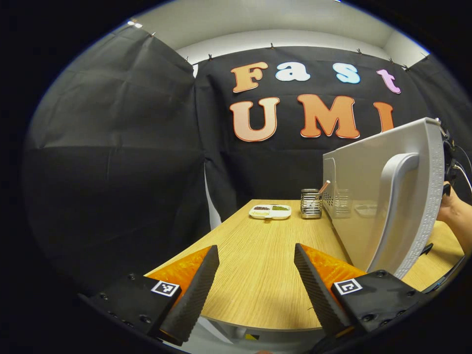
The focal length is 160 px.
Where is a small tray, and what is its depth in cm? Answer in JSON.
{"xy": [260, 214], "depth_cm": 57.8}
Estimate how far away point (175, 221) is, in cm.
72.9
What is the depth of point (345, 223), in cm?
29.9
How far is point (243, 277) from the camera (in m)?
0.225
